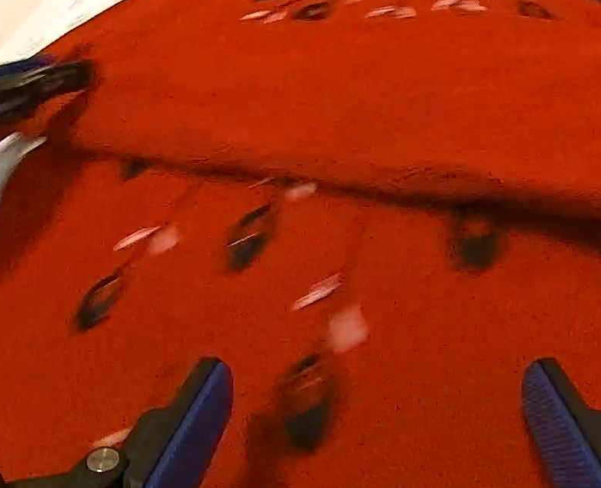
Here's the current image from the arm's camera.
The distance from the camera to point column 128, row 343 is 187 millimetres.
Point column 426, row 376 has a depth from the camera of 145 millimetres.
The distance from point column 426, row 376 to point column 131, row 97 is 220 millimetres.
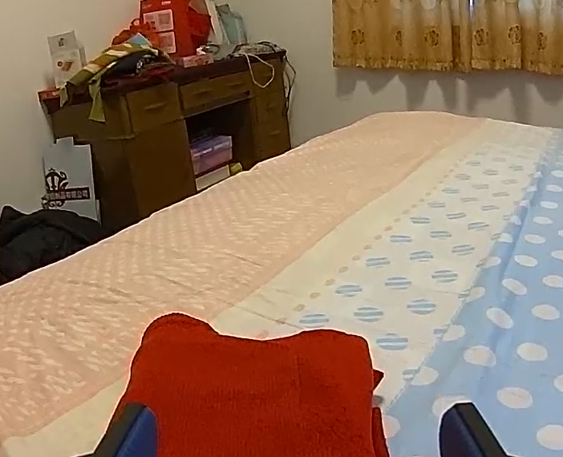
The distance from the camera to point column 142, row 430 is 95 millimetres.
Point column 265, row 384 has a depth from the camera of 290 millimetres.
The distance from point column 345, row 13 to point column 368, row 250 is 1954 millimetres.
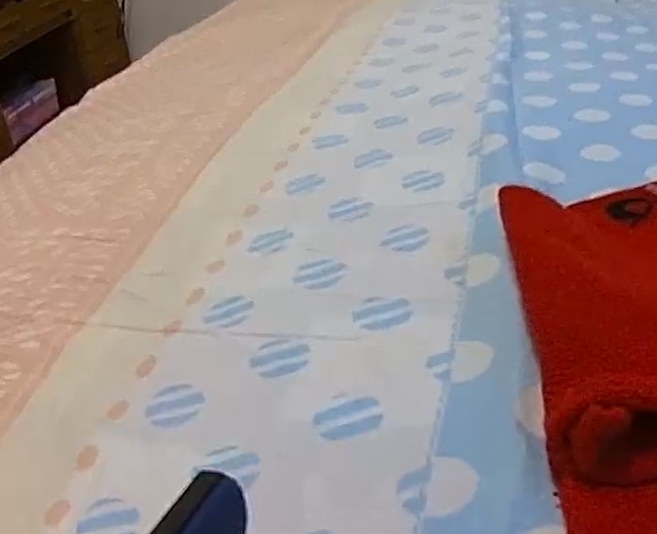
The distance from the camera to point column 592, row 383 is 201 millimetres.
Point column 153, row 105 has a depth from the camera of 670 millimetres.
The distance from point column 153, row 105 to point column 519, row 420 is 572 millimetres.
